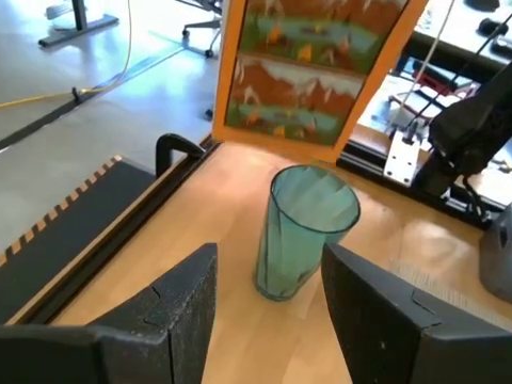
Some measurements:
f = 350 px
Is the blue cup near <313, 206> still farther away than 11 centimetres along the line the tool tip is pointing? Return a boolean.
true
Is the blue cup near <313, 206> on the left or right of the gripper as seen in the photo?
right
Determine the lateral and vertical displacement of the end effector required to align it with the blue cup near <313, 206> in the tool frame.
right: 7.4 centimetres, down: 8.7 centimetres
